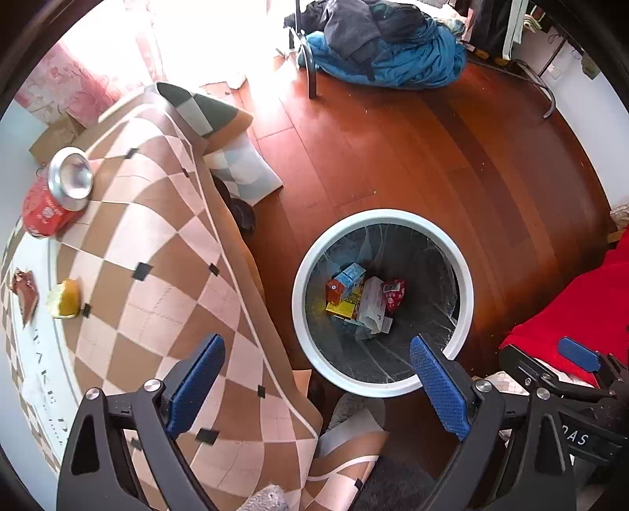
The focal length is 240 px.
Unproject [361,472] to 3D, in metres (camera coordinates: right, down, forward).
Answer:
(0.058, 0.248, 0.209)

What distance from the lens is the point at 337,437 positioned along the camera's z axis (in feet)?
1.052

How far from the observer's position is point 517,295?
531 millimetres

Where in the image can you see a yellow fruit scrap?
(65, 299)

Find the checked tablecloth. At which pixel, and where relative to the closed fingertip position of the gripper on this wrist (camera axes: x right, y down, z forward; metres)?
(157,244), offset (-0.114, -0.052, 0.018)

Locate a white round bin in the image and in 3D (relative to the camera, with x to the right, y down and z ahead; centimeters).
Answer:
[465,283], at (21.0, 2.2, 28.5)

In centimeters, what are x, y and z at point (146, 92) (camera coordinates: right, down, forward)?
(-20.4, -21.3, 18.1)

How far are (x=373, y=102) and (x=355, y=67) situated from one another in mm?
149

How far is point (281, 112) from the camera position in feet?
2.180

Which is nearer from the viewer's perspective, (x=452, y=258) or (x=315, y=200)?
(x=452, y=258)

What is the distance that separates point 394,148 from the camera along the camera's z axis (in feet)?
2.037

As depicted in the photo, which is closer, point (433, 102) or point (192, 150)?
point (192, 150)

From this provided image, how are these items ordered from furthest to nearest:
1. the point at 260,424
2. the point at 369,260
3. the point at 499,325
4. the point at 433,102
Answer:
the point at 433,102
the point at 499,325
the point at 369,260
the point at 260,424

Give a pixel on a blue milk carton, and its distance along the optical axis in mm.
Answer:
(345,281), 472 mm

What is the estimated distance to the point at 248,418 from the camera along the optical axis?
0.499 ft

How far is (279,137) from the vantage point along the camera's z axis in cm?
64.6

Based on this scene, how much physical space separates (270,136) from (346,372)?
66.5cm

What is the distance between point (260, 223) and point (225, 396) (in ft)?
1.663

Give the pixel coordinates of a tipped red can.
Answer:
(57, 197)

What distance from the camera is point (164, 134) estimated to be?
0.190 m

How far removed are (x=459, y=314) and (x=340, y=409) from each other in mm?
345

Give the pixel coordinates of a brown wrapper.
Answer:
[25, 297]

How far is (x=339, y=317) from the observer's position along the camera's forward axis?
49.1 centimetres
